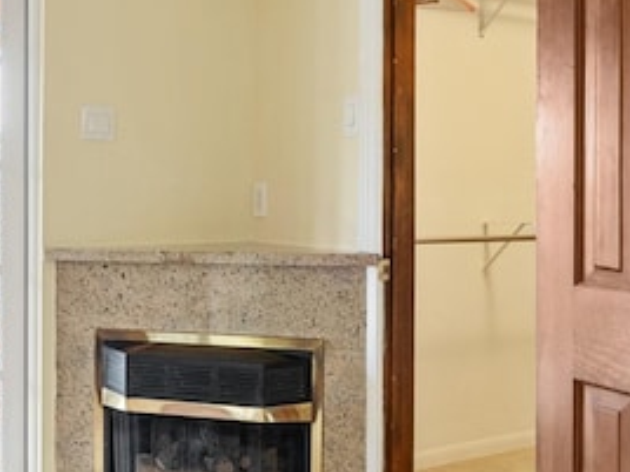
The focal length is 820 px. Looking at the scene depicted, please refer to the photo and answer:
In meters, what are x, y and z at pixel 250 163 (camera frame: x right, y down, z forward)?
(-0.26, -0.29, 3.25)

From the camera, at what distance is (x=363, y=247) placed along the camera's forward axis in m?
2.63

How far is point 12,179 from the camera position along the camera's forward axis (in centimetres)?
281

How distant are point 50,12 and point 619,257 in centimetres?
203

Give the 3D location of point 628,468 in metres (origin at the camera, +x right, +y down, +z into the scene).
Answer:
(0.63, 0.47, 1.74)

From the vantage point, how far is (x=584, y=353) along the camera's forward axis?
5.96 feet

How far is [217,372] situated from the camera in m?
2.58

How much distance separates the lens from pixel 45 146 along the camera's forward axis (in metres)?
2.76

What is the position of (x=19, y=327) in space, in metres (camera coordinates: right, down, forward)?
(-1.05, 0.33, 2.83)

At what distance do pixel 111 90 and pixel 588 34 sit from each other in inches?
68.0

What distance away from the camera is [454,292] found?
3.81 meters

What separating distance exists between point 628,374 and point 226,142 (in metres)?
1.88

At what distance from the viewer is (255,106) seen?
128 inches

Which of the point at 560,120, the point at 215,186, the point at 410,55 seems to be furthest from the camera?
the point at 215,186

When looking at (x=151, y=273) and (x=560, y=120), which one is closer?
(x=560, y=120)

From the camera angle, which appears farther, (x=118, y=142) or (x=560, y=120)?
(x=118, y=142)

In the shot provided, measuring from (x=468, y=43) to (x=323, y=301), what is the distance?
169 centimetres

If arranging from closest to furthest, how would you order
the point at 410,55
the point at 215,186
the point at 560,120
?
the point at 560,120 → the point at 410,55 → the point at 215,186

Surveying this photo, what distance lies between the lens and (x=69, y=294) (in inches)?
110

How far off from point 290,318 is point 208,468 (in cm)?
56

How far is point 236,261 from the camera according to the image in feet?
8.75

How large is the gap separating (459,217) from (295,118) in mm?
1113
